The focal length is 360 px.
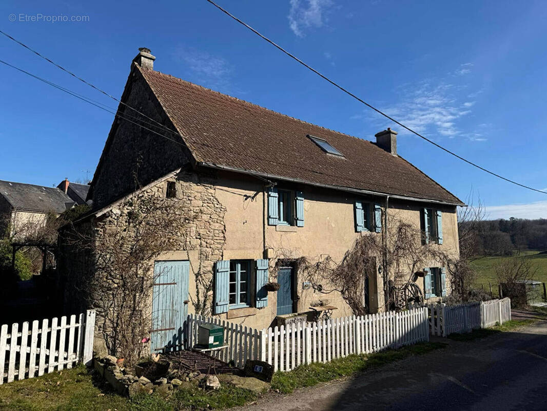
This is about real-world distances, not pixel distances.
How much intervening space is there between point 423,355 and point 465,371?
1.35 metres

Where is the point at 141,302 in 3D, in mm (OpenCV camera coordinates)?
(-2793, 2053, 7648)

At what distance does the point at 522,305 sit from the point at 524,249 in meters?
33.5

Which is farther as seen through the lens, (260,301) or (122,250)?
(260,301)

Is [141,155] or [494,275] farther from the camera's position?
[494,275]

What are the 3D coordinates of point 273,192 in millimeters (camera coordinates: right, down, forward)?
(7, -379, 10438)

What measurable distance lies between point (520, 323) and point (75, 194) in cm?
3527

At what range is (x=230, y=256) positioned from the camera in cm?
932

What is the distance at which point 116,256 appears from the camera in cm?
746

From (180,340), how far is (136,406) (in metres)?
3.19

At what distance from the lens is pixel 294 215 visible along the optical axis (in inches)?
427

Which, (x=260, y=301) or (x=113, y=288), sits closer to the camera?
(x=113, y=288)

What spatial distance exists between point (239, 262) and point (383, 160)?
11.1 m

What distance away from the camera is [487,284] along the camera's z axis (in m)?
24.5

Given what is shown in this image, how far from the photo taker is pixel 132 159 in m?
11.8

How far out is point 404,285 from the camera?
545 inches

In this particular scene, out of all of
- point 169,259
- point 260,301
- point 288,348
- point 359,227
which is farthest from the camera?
point 359,227

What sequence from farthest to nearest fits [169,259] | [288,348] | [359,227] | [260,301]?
[359,227] > [260,301] > [169,259] > [288,348]

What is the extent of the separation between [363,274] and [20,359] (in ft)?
31.8

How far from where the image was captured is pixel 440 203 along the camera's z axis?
1584 cm

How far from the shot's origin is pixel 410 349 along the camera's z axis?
9.06 metres

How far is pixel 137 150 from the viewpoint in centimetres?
1147

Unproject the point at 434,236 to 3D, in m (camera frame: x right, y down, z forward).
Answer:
(7.05, 1.34, 15.80)
